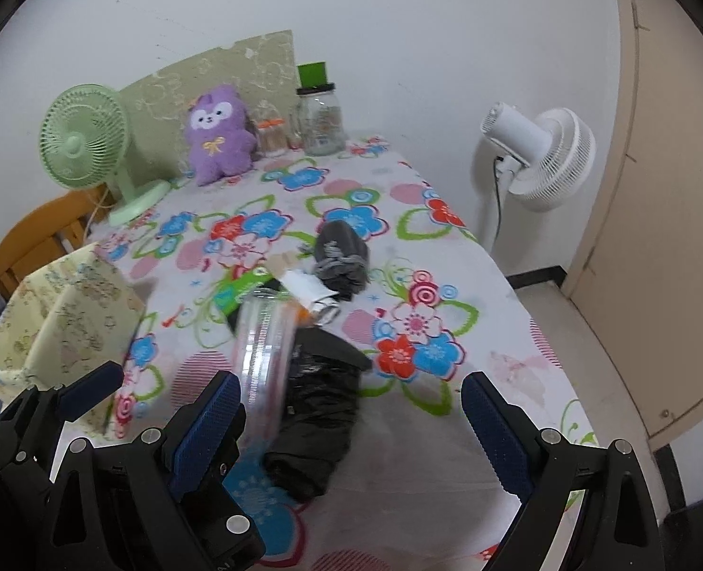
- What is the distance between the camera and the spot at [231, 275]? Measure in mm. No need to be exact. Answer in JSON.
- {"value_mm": 287}
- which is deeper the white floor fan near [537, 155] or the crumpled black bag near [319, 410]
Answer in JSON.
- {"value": "white floor fan"}
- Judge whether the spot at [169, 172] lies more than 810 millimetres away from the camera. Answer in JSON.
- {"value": false}
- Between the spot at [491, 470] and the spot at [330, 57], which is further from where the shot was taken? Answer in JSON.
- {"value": "spot at [330, 57]"}
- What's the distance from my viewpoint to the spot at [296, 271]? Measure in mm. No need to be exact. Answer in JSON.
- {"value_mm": 248}
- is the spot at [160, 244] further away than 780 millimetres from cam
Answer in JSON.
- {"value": false}
